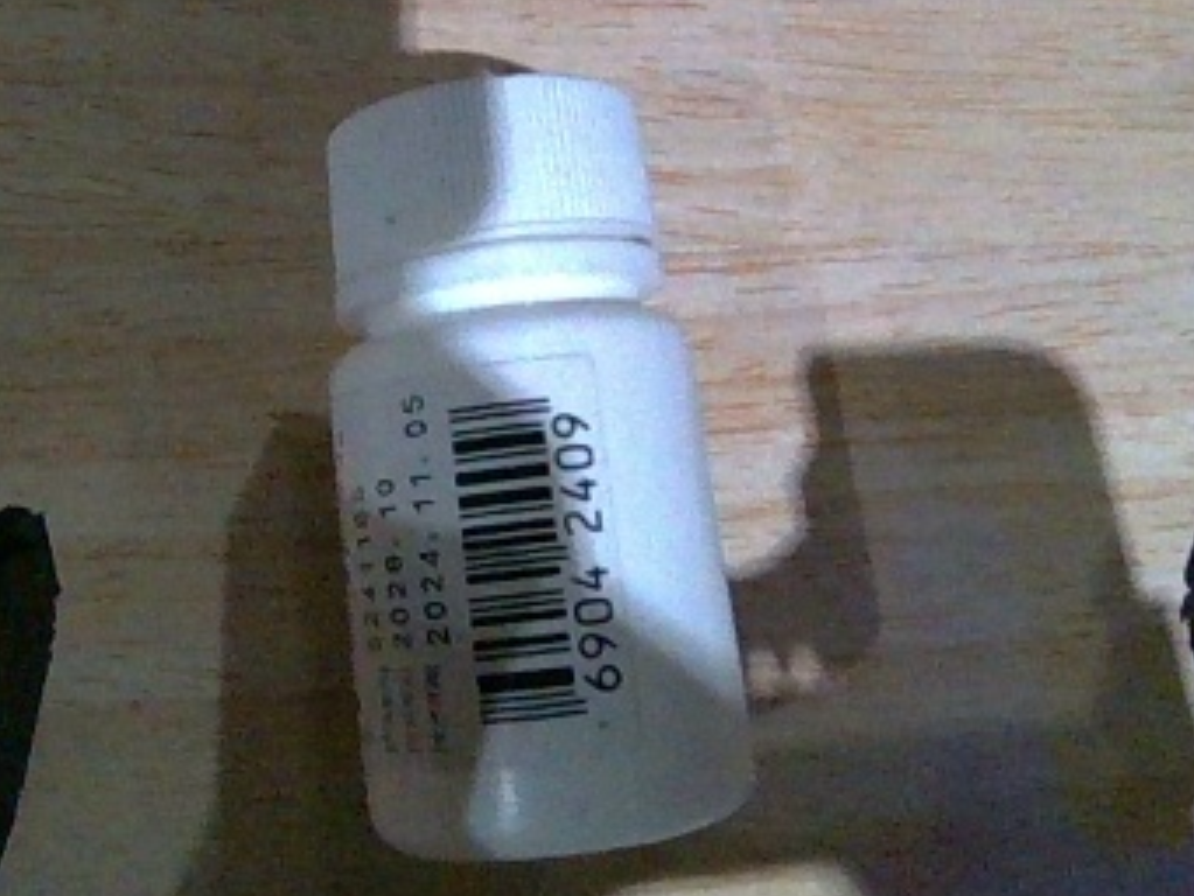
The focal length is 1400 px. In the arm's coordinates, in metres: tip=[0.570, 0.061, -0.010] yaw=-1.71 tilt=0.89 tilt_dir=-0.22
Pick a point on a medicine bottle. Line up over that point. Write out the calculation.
Medicine bottle: at (526, 477)
Where the gripper would land: (607, 563)
Error right in the image ~ -0.007 m
Error up in the image ~ 0.005 m
Image right, in the arm's axes = (cos(yaw), sin(yaw)) = (cos(-1.71), sin(-1.71)) = (-0.139, -0.990)
Image up, in the arm's axes = (-sin(yaw), cos(yaw)) = (0.990, -0.139)
Move = error right * image right + error up * image up = -0.007 * (-0.139, -0.990) + 0.005 * (0.990, -0.139) = (0.006, 0.006) m
Target = tip + move = (0.570, 0.061) + (0.006, 0.006) = (0.576, 0.067) m
Length of the move = sqrt(0.006**2 + 0.006**2) = 0.008 m
Already lined up (within 0.02 m)? 0.008 < 0.02, so yes
